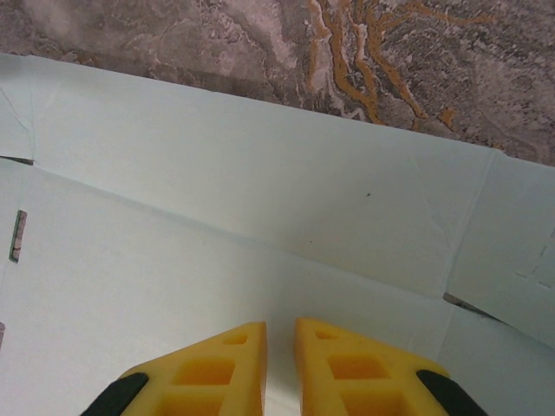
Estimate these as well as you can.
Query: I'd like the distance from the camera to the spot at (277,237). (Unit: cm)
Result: 9.7 cm.
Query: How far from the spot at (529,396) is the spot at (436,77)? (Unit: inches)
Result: 3.2 in.
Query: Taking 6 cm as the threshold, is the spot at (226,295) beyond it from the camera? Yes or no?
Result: Yes.
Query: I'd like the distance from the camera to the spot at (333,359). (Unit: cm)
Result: 7.0 cm.
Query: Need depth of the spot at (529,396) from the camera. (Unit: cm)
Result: 8.1 cm.
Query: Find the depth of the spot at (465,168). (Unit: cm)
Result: 8.0 cm.
